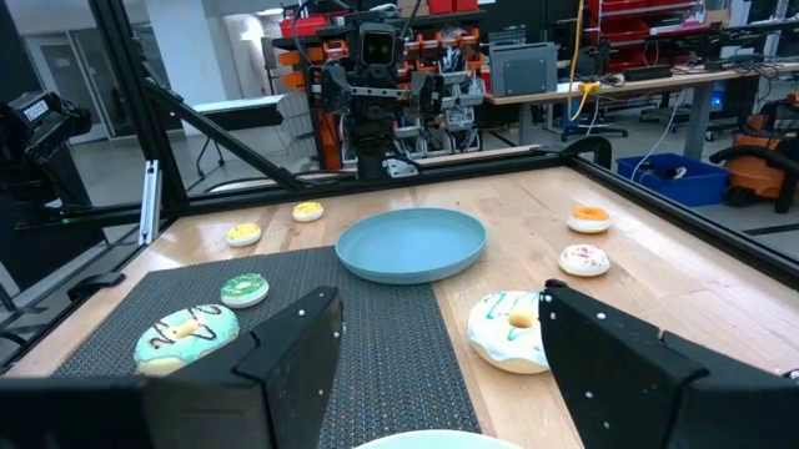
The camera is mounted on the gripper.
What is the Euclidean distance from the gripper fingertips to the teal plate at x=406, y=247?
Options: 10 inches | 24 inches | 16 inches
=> 16 inches
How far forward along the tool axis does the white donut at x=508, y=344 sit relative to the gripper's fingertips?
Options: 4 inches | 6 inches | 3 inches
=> 6 inches
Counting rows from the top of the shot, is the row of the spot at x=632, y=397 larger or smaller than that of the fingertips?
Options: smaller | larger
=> larger
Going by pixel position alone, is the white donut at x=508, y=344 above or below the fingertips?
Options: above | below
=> below
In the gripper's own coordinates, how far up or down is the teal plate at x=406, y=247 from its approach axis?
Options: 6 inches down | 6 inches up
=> 6 inches down
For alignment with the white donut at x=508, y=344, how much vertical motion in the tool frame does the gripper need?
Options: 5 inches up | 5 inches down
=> 5 inches down
